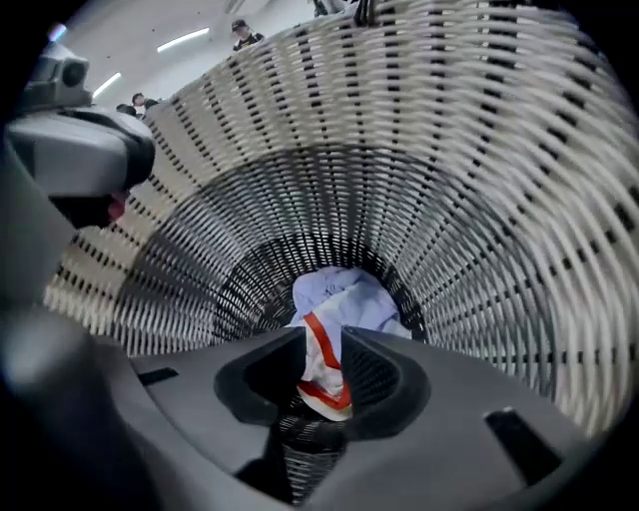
### Report the depth value at the spot at <284, 114>. I need it in mm. Roughly is fine.
About 133 millimetres

### Is the spot at <279, 117> farther from the camera than the spot at <295, 275>, or is it the other way around?
The spot at <295, 275>

### In this picture, how far from the camera is the spot at <319, 274>? I need it in mm. Roughly is fine.
About 324 millimetres

### Could you tell me how far apart the spot at <295, 275> and the spot at <289, 294> really are? I need it in mm. Roughly is fine.
About 54 millimetres

